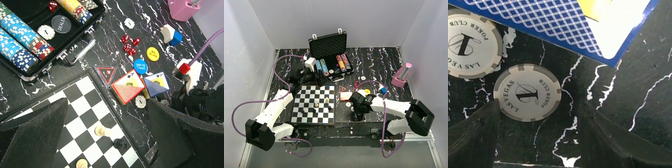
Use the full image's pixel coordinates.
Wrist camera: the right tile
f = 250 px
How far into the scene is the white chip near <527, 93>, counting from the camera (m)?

Maybe 0.150 metres.

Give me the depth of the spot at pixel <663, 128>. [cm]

Roughly 17.8 centimetres.

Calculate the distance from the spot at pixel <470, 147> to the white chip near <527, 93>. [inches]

About 2.6 inches.

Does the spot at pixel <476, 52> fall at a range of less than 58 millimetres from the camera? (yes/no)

no

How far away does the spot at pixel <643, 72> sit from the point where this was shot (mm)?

Approximately 151 millimetres.

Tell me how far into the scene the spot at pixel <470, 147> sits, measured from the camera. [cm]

8.7 centimetres.

